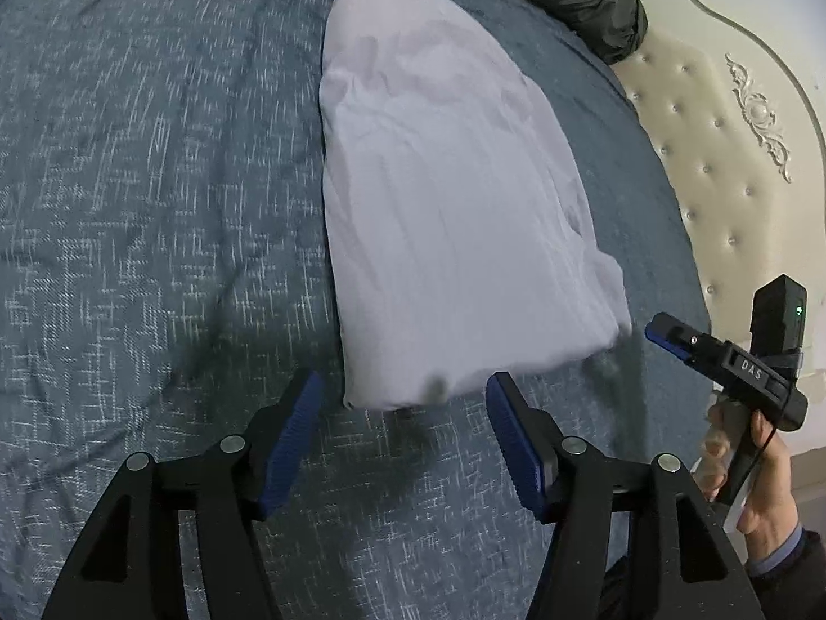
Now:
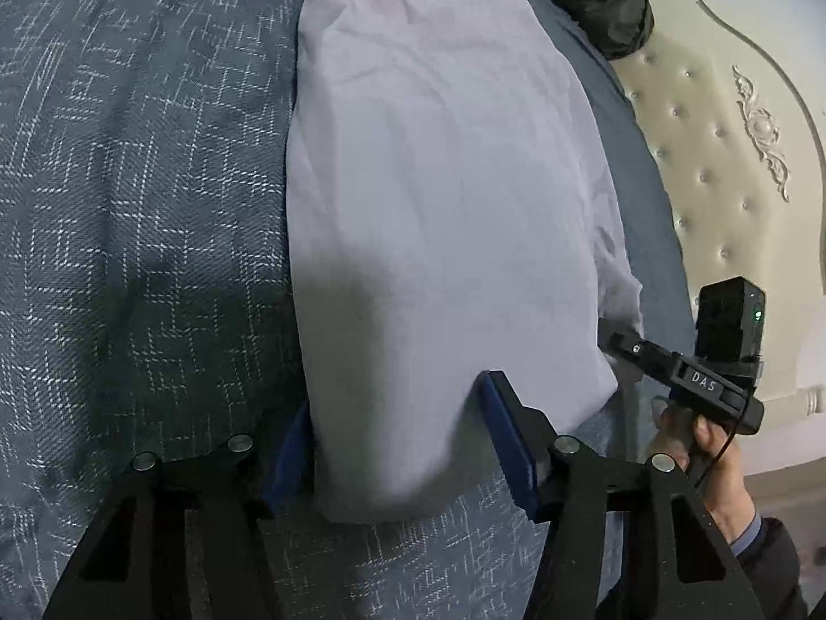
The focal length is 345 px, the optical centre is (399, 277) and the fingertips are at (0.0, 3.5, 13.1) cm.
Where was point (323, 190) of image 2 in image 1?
[346, 214]
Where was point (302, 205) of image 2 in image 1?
[335, 221]
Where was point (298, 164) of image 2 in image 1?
[330, 198]
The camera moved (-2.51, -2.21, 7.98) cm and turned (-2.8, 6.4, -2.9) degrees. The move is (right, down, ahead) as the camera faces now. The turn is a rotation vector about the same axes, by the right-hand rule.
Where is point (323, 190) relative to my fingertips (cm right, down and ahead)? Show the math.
In image 1: (346, 214)
Lens distortion: small
Corrected for the turn = (346, 214) rotated by (2.8, -6.4, 2.9) degrees = (309, 191)
Disparity in x = 309 − 323 = -14 px
Pixels from centre = 309 − 399 = -90 px
Depth = (focal length × move right − pixels from centre × move ahead) ÷ disparity = (345 × (-2.51) − (-90) × 7.98) ÷ (-14) = (-865.95 − (-718.2)) ÷ (-14) = -147.75 ÷ (-14) = 10.6 cm
Right of the camera = (x − centre x) × depth ÷ focal length = (323 − 399) × 10.6 ÷ 345 = -2.3 cm
Down from the camera = (y − centre y) × depth ÷ focal length = (190 − 277) × 10.6 ÷ 345 = -2.7 cm
From the fingertips = (right, down, depth) − fingertips = (-2.3, -2.7, 10.6) − (0.0, 3.5, 13.1) = (-2.3, -6.2, -2.5) cm
Between the fingers? no
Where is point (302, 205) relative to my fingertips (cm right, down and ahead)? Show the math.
In image 1: (335, 221)
Lens distortion: small
Corrected for the turn = (335, 221) rotated by (2.8, -6.4, 2.9) degrees = (297, 197)
Disparity in y = 197 − 205 = -8 px, too small to triangulate
Depth by eye ≈ 11.5 cm
Right of the camera ≈ -3.4 cm
Down from the camera ≈ -2.5 cm
From the fingertips = (right, down, depth) − fingertips = (-3.4, -2.5, 11.5) − (0.0, 3.5, 13.1) = (-3.4, -6.0, -1.6) cm
Between the fingers? no
